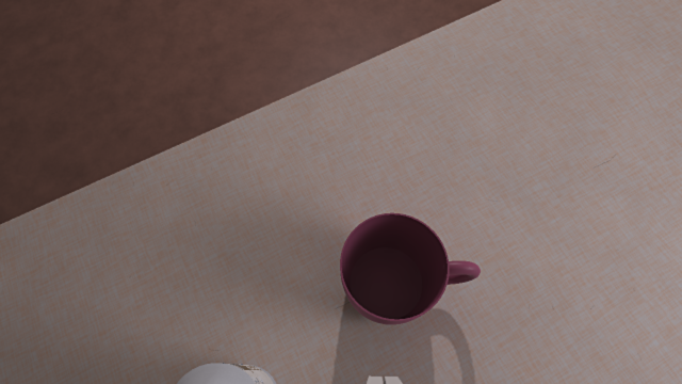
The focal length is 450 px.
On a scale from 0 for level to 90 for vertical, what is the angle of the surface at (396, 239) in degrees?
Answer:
Around 81 degrees.
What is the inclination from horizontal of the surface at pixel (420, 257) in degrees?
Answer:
Around 80 degrees.
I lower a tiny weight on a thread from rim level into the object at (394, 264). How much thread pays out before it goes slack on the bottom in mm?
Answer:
Around 70 mm.
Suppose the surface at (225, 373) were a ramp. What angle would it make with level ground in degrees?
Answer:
Around 64 degrees.
